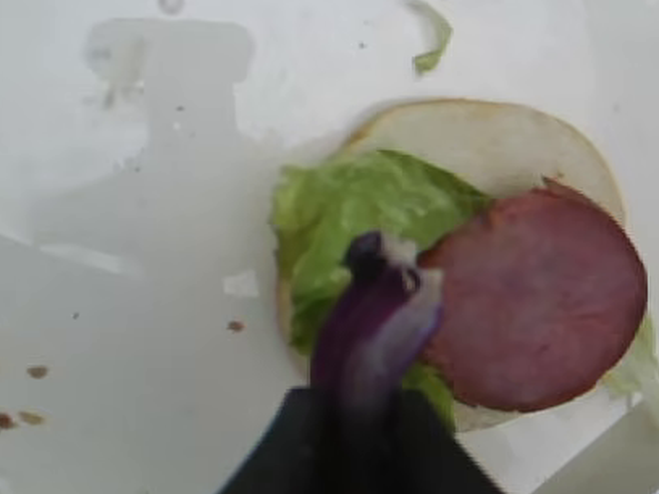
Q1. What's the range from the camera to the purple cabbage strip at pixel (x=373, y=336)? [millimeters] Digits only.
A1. 111

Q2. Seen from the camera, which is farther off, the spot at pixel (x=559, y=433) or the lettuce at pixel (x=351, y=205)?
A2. spot at pixel (x=559, y=433)

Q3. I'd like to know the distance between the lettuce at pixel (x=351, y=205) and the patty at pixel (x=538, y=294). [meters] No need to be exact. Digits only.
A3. 0.05

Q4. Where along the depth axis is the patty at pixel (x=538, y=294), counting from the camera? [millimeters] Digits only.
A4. 192

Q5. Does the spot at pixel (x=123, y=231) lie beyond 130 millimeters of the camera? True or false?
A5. True

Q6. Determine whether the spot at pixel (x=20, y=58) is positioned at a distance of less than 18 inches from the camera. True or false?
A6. True

